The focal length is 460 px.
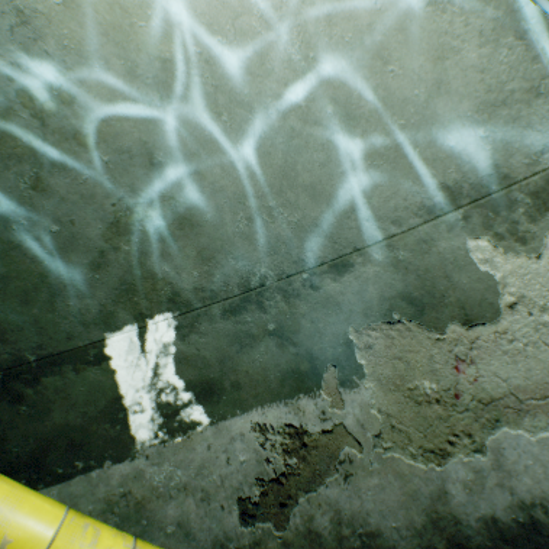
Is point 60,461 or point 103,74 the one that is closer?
point 103,74

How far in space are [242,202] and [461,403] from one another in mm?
2074

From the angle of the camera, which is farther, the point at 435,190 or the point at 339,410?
the point at 339,410

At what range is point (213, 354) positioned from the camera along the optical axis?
12.1ft

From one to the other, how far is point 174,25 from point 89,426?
296 centimetres

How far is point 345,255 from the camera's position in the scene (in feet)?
11.1

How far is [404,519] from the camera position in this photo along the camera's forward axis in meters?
3.32

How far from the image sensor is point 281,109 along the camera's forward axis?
301cm

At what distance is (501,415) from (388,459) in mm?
860

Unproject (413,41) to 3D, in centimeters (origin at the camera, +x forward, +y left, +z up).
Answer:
(260, -76, 127)

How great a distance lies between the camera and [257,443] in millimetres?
3608

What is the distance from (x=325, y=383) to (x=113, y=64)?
8.44 feet

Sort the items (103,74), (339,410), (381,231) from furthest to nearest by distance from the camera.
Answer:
(339,410) → (381,231) → (103,74)

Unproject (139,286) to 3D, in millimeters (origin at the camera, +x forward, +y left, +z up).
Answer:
(3652, 1069, -98)

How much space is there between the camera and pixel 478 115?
2708mm

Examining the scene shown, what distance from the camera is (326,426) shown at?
3505 millimetres

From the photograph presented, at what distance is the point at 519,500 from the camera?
299 centimetres

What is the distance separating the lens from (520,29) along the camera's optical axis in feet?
7.81

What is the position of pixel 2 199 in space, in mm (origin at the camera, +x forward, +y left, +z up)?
(3199, 1888, 517)

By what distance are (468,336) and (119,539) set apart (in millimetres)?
2602

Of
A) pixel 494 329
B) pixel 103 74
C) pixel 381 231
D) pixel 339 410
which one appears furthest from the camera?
pixel 339 410

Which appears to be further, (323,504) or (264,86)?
(323,504)

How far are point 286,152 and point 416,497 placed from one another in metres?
2.61
